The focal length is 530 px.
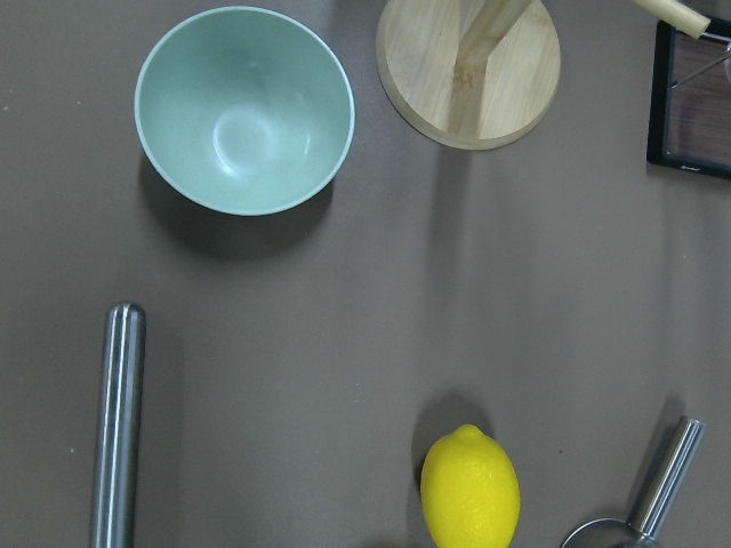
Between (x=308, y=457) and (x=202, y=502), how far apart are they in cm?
7.6

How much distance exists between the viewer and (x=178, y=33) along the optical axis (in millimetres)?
328

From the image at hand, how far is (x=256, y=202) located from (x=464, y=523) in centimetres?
24.3

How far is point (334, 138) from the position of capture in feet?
1.153

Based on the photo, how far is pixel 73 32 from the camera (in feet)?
1.216

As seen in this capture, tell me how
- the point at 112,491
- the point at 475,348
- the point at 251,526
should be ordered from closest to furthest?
1. the point at 112,491
2. the point at 251,526
3. the point at 475,348

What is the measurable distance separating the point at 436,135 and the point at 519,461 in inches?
9.99

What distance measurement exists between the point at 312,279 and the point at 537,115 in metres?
0.217

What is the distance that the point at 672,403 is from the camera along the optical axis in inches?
16.53

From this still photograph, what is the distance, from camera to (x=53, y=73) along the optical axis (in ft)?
1.200

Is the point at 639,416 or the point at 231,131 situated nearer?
the point at 231,131

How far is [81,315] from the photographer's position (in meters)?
0.355

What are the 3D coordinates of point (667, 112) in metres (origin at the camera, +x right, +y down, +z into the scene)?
(0.244, -0.130, 0.427)

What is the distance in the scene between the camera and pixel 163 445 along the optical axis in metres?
0.356

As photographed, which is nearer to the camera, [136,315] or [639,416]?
[136,315]

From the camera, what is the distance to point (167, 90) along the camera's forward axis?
13.41 inches

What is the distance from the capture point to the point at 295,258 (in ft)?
1.252

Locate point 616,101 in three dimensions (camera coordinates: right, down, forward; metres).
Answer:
(0.206, -0.142, 0.437)

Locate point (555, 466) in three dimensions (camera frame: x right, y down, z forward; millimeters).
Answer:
(143, 147, 399)

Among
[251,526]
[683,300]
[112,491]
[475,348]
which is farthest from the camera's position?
[683,300]

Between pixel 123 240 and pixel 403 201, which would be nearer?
pixel 123 240

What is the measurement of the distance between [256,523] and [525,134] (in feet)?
1.154

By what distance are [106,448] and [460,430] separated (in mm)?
228
